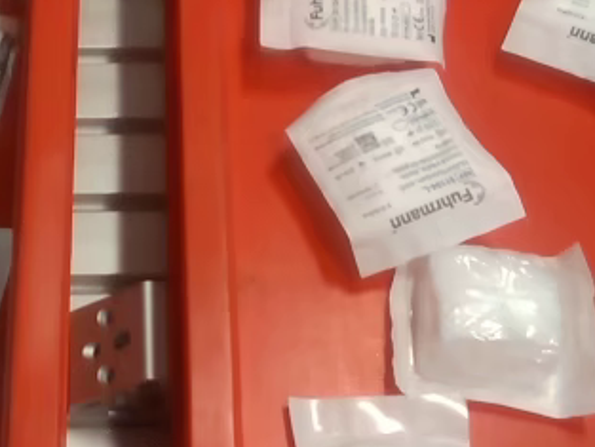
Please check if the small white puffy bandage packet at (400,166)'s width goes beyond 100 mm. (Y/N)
N

